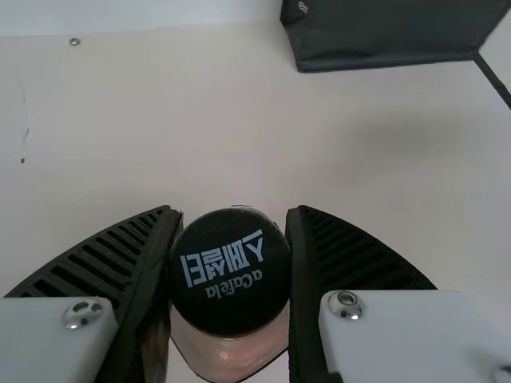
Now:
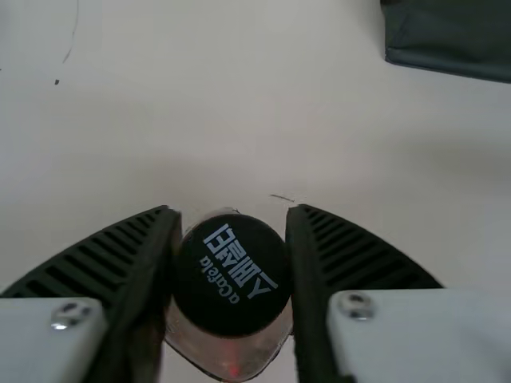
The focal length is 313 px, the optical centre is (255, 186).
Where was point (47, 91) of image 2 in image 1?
[15, 169]
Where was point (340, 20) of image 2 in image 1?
[254, 47]
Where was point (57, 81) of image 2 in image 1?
[22, 160]
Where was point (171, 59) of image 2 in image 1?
[118, 115]
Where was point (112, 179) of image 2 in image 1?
[93, 228]
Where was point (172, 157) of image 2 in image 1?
[141, 196]
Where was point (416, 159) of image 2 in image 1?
[342, 145]
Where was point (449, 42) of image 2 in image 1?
[343, 46]
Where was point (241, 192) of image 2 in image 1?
[206, 210]
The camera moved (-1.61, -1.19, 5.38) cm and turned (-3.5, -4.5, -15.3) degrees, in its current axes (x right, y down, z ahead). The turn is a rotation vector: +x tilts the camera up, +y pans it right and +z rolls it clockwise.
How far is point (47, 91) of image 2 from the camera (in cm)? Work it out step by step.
Match in image 1: (15, 169)
Lens distortion: small
Corrected for the turn = (15, 169) rotated by (3.5, 4.5, 15.3) degrees = (64, 94)
Disparity in x = 64 - 47 = 17 px
Pixels from centre = 64 - 255 = -191 px
Depth = (focal length * move right - pixels from centre * move ahead) / disparity = (313 * (-1.61) - (-191) * 5.38) / 17 = (-503.93 - (-1027.58)) / 17 = 523.65 / 17 = 30.8 cm
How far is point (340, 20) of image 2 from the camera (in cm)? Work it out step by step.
Match in image 1: (254, 47)
Lens distortion: small
Corrected for the turn = (254, 47) rotated by (3.5, 4.5, 15.3) degrees = (319, 31)
Disparity in x = 319 - 340 = -21 px
Pixels from centre = 319 - 255 = 64 px
Depth = (focal length * move right - pixels from centre * move ahead) / disparity = (313 * (-1.61) - 64 * 5.38) / (-21) = (-503.93 - 344.32) / (-21) = -848.25 / (-21) = 40.4 cm
